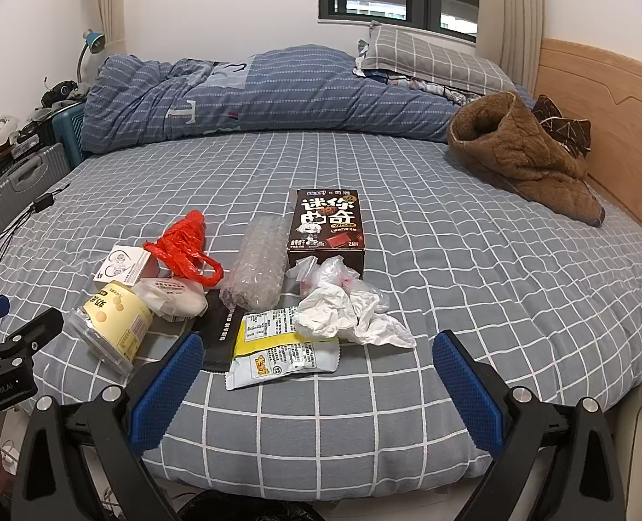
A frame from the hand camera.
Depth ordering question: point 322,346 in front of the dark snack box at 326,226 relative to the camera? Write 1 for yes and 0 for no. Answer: 1
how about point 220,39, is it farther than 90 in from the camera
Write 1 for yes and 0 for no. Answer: 0
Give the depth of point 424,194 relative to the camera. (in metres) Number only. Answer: 0.548
